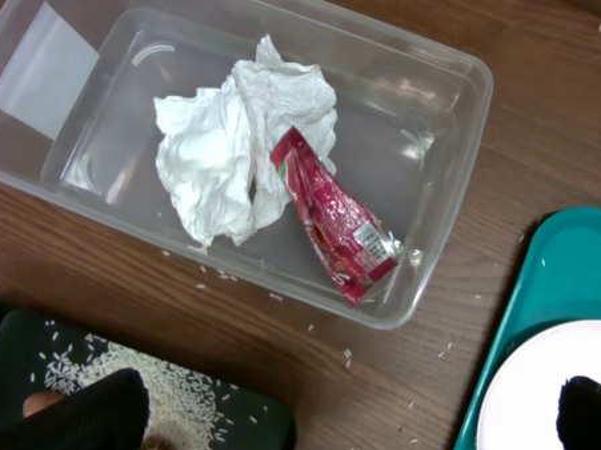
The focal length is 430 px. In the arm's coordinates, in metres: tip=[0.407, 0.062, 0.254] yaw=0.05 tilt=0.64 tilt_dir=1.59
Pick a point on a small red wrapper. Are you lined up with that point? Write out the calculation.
Small red wrapper: at (355, 246)
Where the gripper would land if it went straight down: (344, 342)
Offset right in the picture ≈ 0.007 m
Offset up in the picture ≈ 0.075 m
Picture right, in the arm's axes = (cos(yaw), sin(yaw)) = (cos(0.05), sin(0.05)) = (0.999, 0.050)
Picture up, in the arm's axes = (-sin(yaw), cos(yaw)) = (-0.050, 0.999)
Move = offset right · picture right + offset up · picture up = 0.007 · (0.999, 0.050) + 0.075 · (-0.050, 0.999) = (0.003, 0.075) m
Target = tip + move = (0.407, 0.062) + (0.003, 0.075) = (0.410, 0.137) m
Distance to move = √(0.003² + 0.075²) = 0.075 m
Lined up (within 0.02 m)? 0.075 ≥ 0.02, so no
